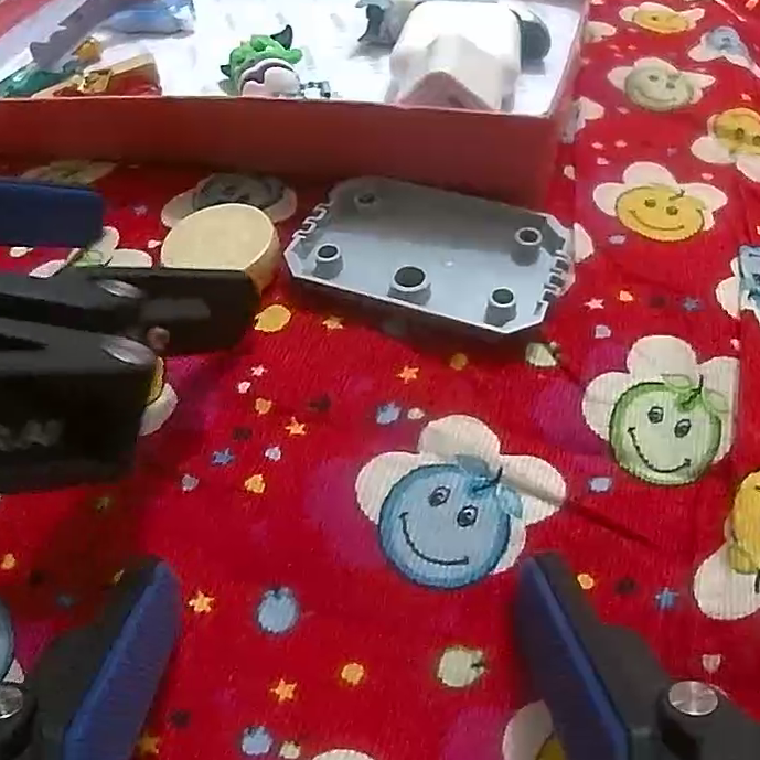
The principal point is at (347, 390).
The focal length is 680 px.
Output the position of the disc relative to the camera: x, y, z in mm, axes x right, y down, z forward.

(-34, -38, 170)

